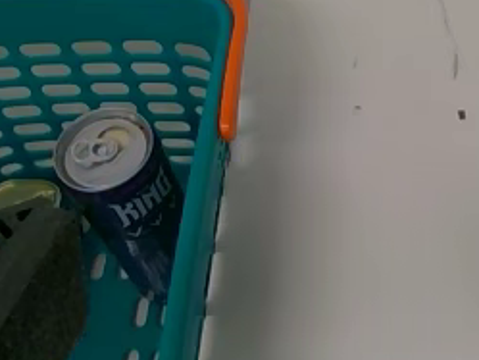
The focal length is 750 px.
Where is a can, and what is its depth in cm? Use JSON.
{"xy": [114, 170], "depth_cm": 39.7}
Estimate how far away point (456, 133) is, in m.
0.41
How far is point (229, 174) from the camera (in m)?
0.41
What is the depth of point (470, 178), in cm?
39.6
